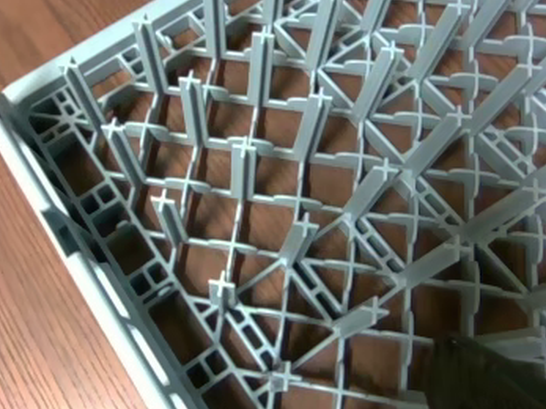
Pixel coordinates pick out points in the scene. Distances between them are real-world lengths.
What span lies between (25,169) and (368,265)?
0.728 ft

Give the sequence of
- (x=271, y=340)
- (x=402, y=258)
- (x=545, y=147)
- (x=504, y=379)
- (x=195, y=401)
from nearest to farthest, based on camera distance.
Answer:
(x=504, y=379) < (x=195, y=401) < (x=271, y=340) < (x=402, y=258) < (x=545, y=147)

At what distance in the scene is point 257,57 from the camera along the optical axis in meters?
0.352

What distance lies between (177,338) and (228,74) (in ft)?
0.664

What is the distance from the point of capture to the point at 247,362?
0.323 metres

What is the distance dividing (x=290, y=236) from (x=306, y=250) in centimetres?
2.0

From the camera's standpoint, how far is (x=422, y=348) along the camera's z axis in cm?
33.8

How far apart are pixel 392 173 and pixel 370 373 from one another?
12.4 centimetres

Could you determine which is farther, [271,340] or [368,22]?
[368,22]

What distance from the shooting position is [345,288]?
342mm

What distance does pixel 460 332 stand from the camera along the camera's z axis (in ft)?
1.132

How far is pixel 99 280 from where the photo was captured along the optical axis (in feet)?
0.839

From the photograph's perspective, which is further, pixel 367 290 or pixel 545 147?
pixel 545 147

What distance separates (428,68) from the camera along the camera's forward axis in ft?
1.252

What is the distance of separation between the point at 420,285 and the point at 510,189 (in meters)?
0.095

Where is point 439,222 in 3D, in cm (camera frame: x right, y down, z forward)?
(10.7, 1.1, 36.0)

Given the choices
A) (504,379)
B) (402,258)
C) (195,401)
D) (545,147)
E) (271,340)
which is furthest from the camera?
(545,147)

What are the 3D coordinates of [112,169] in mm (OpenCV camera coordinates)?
(-116, -26, 357)

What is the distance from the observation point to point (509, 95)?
0.334 meters

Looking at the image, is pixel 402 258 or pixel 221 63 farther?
pixel 221 63

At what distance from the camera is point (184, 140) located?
368 mm

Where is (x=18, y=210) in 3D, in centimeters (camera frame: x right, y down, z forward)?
(-19.0, 0.5, 35.7)

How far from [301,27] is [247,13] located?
0.044m
